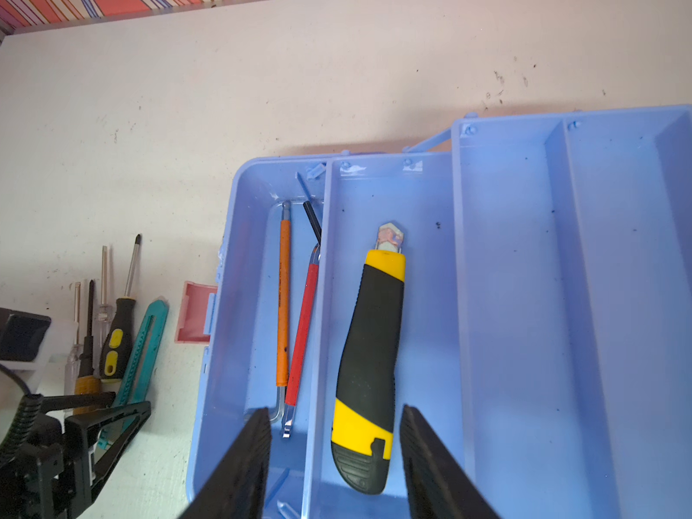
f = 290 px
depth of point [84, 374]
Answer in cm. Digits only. 29.6
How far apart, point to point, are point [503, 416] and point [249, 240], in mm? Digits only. 239
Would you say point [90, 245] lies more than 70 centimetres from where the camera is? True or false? False.
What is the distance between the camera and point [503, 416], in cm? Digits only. 15.8
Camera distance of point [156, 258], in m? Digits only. 0.336
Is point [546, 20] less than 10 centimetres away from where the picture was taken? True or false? False.
